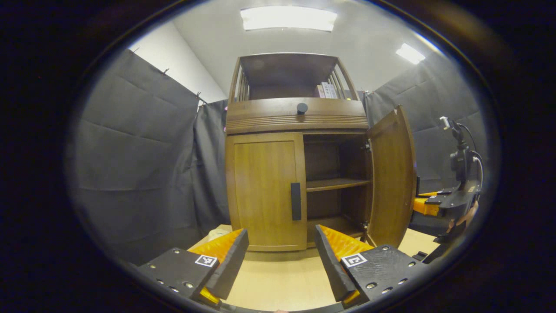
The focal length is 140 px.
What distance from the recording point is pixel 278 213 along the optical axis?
18.29 inches

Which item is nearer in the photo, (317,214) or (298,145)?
(298,145)

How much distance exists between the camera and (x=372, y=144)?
17.53 inches

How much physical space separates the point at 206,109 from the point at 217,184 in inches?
43.54

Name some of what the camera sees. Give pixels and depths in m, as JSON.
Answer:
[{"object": "dark vertical handle", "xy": [295, 201], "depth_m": 0.437}, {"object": "shelf", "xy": [336, 184], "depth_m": 0.523}, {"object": "brown wooden shoe cabinet", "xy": [298, 117], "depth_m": 0.498}]

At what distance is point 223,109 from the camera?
1.576 m

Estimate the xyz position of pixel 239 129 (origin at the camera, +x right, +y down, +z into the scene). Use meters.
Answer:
(-0.139, -0.123, 0.496)

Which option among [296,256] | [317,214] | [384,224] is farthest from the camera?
[317,214]

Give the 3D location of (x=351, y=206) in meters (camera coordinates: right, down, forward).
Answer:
(0.404, 0.295, 0.646)

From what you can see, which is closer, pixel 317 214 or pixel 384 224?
pixel 384 224

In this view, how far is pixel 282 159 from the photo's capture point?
0.482 m

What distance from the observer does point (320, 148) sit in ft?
2.777

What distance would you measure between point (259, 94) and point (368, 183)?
0.981 metres

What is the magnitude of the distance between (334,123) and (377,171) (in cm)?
26.9

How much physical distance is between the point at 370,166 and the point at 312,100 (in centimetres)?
38.2

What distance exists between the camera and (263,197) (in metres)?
0.469

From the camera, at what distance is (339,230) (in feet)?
1.883

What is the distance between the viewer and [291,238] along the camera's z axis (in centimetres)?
45.4
